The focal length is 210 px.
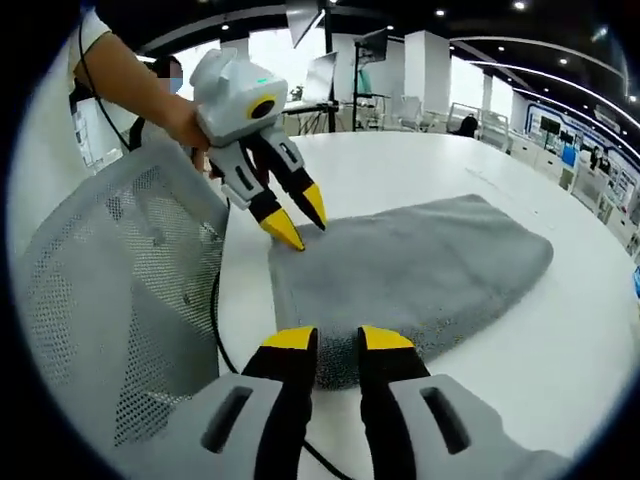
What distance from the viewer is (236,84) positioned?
115mm

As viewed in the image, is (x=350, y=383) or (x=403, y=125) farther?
(x=403, y=125)

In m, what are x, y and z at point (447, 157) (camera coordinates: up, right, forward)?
(0.235, 0.360, 0.557)

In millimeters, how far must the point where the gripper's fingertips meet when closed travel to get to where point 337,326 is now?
35

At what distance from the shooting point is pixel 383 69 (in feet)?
12.109

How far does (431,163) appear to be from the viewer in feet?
1.614

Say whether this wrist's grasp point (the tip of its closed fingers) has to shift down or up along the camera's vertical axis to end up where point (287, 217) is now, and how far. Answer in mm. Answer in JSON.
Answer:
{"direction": "up", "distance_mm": 70}

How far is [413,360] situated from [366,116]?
2.556m

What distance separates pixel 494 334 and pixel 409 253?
129 millimetres

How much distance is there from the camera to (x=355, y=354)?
0.455ft

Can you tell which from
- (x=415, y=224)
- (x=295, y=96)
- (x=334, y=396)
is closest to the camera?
(x=334, y=396)

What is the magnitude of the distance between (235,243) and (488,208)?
40.4 cm

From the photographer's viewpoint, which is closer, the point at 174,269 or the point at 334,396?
the point at 334,396

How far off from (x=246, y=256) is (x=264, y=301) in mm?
71

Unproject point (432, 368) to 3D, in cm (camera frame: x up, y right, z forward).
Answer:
(-10.5, 7.8, 12.6)

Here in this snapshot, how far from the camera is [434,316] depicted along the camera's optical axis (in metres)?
0.154

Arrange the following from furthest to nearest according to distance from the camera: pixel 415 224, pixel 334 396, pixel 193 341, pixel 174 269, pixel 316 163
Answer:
pixel 316 163 > pixel 415 224 > pixel 174 269 > pixel 193 341 > pixel 334 396

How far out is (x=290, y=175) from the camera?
211 millimetres

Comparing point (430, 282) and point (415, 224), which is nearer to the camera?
point (430, 282)

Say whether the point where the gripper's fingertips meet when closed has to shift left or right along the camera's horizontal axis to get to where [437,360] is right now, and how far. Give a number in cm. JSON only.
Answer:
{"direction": "right", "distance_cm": 7.3}

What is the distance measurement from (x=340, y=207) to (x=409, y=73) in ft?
15.893

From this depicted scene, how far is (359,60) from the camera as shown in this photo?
159.4cm

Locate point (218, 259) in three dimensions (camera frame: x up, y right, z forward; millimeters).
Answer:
(-33, -141, 236)

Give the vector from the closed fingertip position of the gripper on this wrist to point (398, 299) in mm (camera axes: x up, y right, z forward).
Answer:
(-3, 48, 46)

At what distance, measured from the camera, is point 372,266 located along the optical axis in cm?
20.6

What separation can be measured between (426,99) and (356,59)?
2780 mm

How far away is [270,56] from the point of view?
302.7cm
